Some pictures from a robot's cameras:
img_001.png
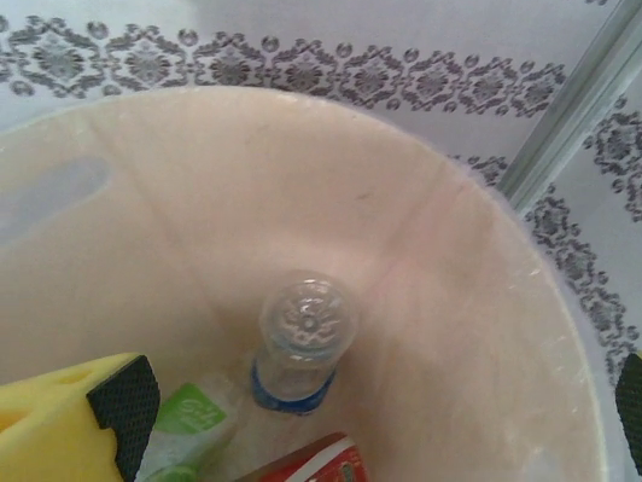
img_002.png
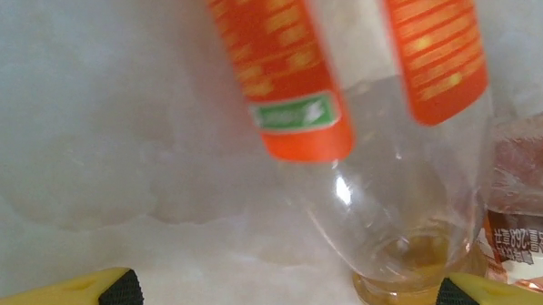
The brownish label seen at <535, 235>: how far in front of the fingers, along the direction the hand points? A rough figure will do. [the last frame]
about 1 cm
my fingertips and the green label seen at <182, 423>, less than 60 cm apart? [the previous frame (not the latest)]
yes
